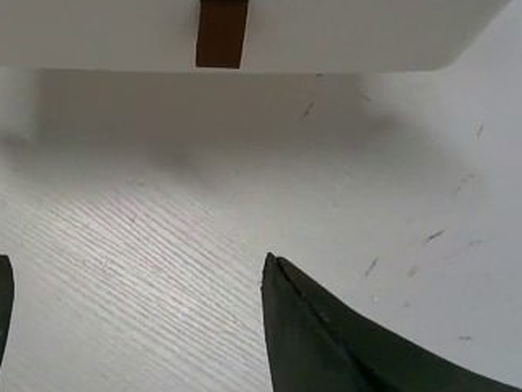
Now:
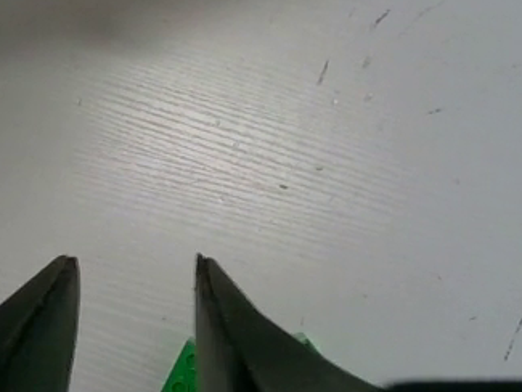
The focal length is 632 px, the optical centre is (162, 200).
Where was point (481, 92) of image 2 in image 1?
[511, 333]
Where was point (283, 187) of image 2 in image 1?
hidden
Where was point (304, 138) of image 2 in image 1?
hidden
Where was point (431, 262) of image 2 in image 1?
out of view
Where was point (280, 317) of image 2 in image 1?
out of view
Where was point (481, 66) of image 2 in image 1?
[515, 309]
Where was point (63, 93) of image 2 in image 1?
[120, 205]
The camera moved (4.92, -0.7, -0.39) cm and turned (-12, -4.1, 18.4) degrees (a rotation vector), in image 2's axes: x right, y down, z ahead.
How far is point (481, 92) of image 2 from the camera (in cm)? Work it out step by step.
Match in image 1: (511, 333)
Lens distortion: small
With the camera's turn undone = (511, 333) rotated by (12, 4.1, -18.4) degrees = (575, 75)
Parallax in x = 575 − 481 = 94 px
Pixels from centre = 575 − 162 = 413 px
Depth = (focal length × move right − pixels from centre × move ahead) / parallax = (632 × 4.92 − 413 × (-0.39)) / 94 = (3109.44 − (-161.07)) / 94 = 3270.51 / 94 = 34.8 cm
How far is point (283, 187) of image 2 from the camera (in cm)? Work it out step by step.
Match in image 1: hidden, so can't triangulate
Depth by eye ≈ 34.8 cm
